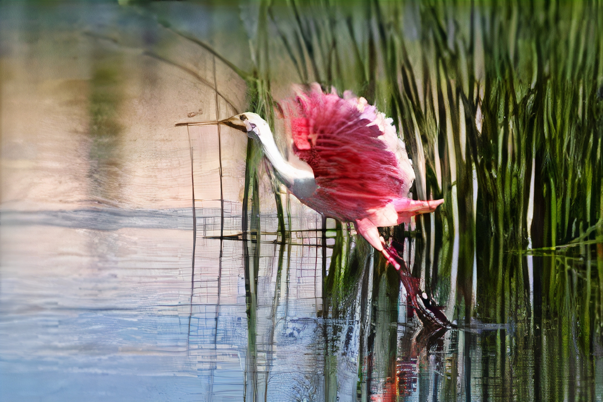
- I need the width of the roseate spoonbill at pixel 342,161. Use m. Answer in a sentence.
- In reality, the roseate spoonbill at pixel 342,161 is 0.33 m wide.
